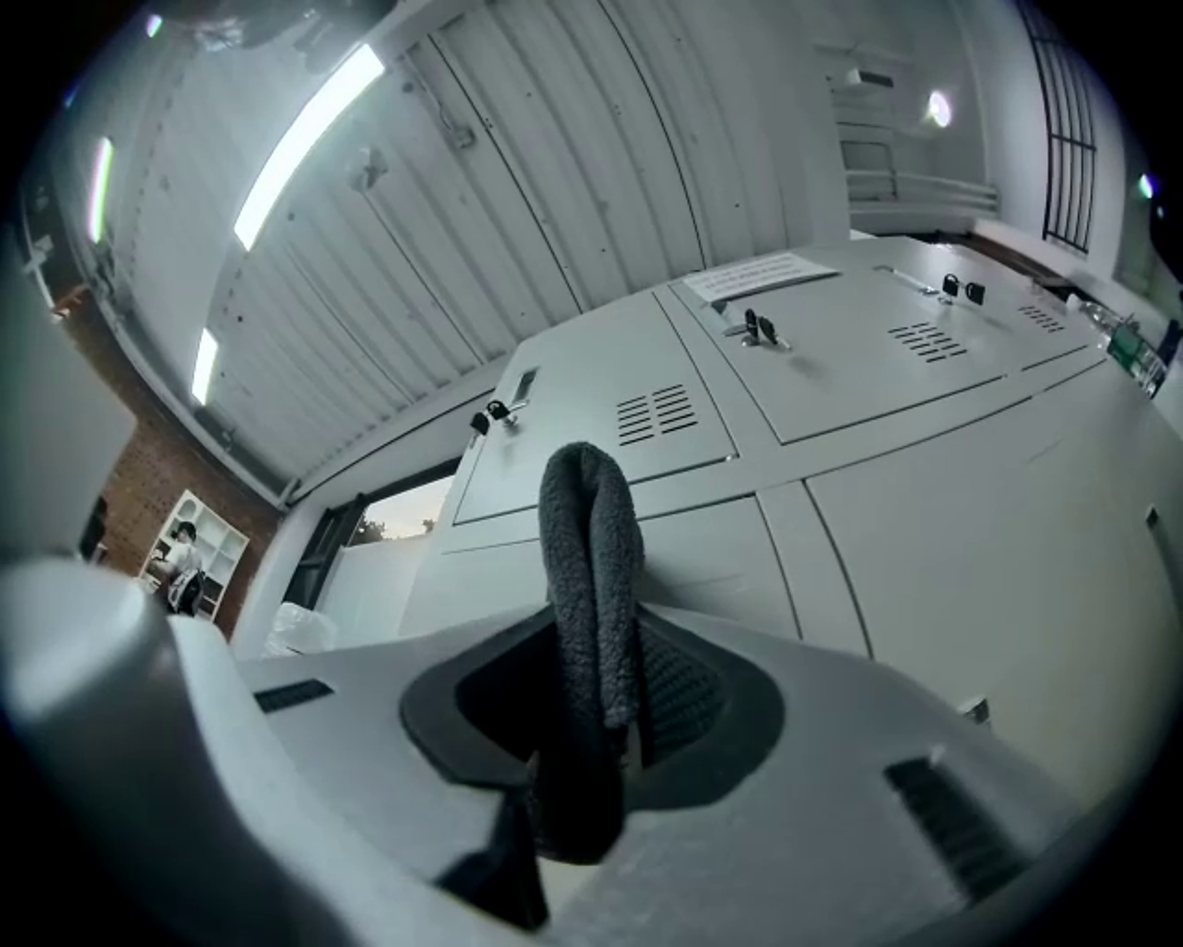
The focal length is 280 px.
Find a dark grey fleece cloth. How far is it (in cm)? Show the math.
Pixel: (594, 550)
Edges: (549, 591), (634, 582)
Span in the image = sqrt((634 - 549)^2 + (591 - 582)^2) = 85 px
True span ≈ 3.0 cm
Depth = focal length * true span / span in the image = 280 * 3.0 / 85 = 9.9 cm
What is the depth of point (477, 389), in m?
1.630
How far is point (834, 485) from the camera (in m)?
0.138
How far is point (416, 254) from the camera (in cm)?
119.2
